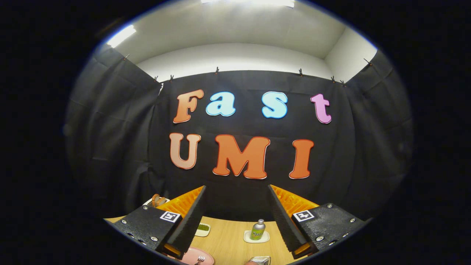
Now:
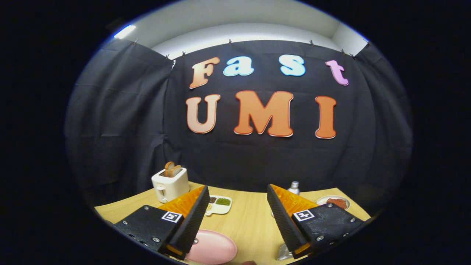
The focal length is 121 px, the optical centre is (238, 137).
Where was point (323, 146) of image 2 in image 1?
[296, 185]
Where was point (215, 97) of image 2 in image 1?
[196, 138]
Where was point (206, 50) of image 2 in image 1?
[193, 78]
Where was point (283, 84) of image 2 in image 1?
[262, 128]
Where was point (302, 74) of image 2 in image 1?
[283, 115]
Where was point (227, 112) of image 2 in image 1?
[207, 153]
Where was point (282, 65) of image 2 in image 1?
[264, 105]
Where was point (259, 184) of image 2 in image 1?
[235, 215]
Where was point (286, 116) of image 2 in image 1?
[261, 161]
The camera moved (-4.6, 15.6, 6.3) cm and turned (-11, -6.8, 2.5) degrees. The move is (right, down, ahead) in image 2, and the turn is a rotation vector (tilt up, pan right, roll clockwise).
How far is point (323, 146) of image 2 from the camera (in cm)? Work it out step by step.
In image 1: (296, 185)
Lens distortion: too large to triangulate
Estimated depth ≈ 60.9 cm
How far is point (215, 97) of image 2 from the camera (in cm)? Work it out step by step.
In image 1: (196, 138)
Lens distortion: too large to triangulate
Estimated depth ≈ 80.7 cm
